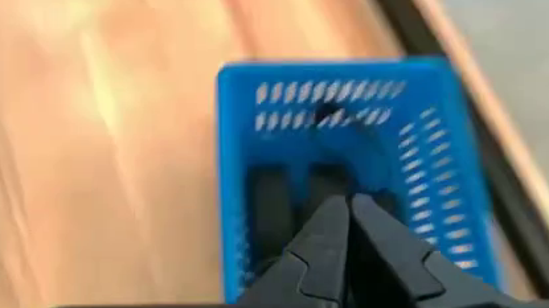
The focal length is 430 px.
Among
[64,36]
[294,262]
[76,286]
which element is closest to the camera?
[294,262]

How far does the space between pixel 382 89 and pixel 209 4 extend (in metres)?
0.129

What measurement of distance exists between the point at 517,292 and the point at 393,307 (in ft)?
0.670

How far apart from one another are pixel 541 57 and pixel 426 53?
1.381 meters

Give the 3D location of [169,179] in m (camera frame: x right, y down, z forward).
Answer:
(-0.055, 0.013, 0.234)

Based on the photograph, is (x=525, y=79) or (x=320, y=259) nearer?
(x=320, y=259)

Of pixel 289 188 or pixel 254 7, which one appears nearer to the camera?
pixel 289 188

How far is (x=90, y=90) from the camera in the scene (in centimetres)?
24.7

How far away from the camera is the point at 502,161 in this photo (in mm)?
238

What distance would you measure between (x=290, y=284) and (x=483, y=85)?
243 millimetres

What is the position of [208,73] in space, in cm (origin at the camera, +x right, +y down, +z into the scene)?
(-3.8, -4.8, 25.6)

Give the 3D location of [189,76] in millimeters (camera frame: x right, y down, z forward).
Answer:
(-49, -46, 255)

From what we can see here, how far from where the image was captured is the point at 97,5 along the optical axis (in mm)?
265

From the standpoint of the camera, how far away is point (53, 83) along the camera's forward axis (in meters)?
0.246

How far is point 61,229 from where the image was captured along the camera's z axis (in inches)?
8.72

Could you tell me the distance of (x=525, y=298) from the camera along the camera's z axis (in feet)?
0.734

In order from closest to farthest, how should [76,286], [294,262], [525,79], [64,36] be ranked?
[294,262], [76,286], [64,36], [525,79]

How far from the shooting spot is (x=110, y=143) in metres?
0.238

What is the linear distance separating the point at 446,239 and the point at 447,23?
5.80 inches

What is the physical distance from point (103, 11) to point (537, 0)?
1.637 m

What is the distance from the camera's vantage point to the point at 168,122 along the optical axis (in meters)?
0.244

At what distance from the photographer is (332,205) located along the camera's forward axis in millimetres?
95

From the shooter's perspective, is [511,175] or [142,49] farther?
[142,49]
